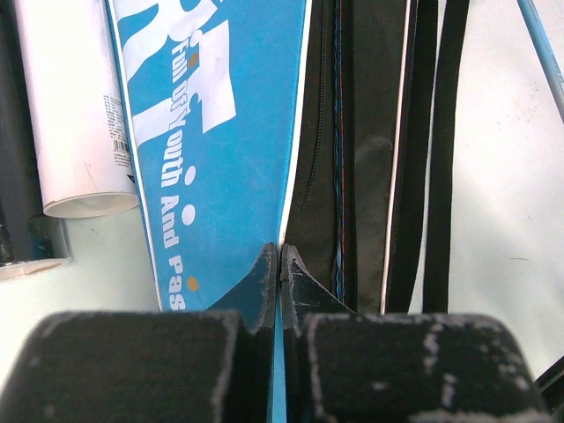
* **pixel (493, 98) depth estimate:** 30.2 cm
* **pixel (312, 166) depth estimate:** 25.8 cm
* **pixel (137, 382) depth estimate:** 3.0 cm
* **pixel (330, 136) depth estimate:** 26.5 cm
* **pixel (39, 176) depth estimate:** 23.6 cm
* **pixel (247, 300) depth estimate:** 8.7 cm
